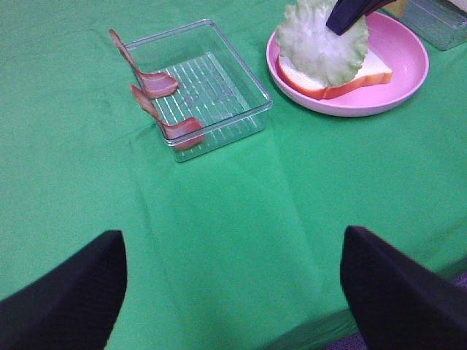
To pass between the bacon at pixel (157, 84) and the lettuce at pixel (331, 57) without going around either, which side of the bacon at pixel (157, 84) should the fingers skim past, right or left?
right
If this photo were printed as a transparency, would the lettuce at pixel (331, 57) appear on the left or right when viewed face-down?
left
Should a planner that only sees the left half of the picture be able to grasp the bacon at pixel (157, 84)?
yes
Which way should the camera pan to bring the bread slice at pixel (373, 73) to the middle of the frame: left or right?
right
